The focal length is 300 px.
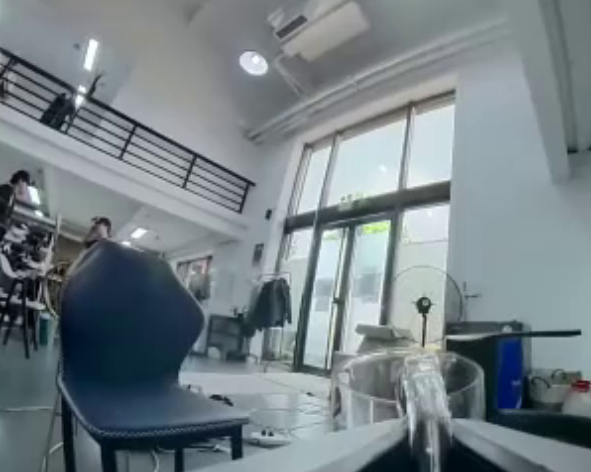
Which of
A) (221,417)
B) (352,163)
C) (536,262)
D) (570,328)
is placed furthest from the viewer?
(352,163)

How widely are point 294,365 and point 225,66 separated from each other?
6.283 meters

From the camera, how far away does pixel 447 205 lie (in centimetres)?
351.9

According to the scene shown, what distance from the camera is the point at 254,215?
6627 mm

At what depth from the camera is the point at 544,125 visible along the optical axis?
1.754 meters

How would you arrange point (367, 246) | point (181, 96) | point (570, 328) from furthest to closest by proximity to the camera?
point (181, 96) → point (367, 246) → point (570, 328)

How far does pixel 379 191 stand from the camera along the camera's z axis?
14.843 feet

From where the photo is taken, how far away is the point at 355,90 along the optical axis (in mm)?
5116

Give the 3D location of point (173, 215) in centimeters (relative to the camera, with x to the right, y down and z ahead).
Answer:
(-231.8, -41.1, 606.0)

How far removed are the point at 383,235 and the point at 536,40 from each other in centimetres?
316.5

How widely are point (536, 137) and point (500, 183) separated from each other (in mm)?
715

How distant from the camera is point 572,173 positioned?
2.149 metres

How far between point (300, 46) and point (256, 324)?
4.689 m

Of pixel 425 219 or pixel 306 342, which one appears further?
pixel 306 342

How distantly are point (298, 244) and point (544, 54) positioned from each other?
15.683 feet

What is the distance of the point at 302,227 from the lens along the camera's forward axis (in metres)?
5.682

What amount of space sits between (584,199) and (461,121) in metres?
1.983

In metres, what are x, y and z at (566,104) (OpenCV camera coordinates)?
(2.096, -1.236, 1.740)

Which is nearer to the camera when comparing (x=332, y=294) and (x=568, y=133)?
(x=568, y=133)

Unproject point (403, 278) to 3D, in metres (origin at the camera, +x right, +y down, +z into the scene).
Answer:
(1.310, 0.522, 3.536)

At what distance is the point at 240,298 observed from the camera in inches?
236.57

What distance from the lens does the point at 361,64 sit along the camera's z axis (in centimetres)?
550.3

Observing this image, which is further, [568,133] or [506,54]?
[506,54]
